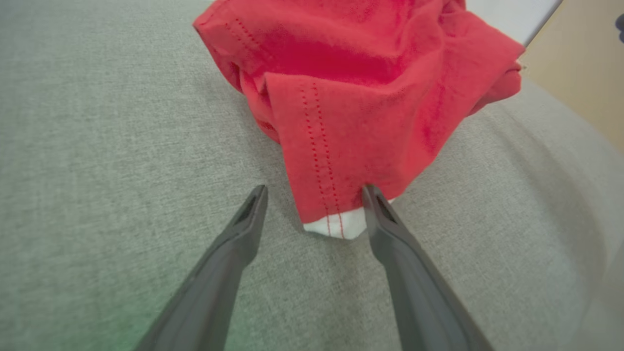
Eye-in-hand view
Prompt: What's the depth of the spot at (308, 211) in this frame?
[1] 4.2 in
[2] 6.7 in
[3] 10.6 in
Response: 1

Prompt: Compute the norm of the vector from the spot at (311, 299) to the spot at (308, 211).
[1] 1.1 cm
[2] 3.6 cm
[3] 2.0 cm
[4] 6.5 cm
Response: 2

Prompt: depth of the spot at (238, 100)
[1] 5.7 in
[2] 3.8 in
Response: 1

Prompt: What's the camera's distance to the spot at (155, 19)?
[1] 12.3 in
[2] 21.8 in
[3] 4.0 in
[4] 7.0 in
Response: 4

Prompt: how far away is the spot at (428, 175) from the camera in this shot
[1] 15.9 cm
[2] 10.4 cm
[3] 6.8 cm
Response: 1

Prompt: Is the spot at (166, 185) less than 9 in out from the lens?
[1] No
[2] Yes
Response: 2

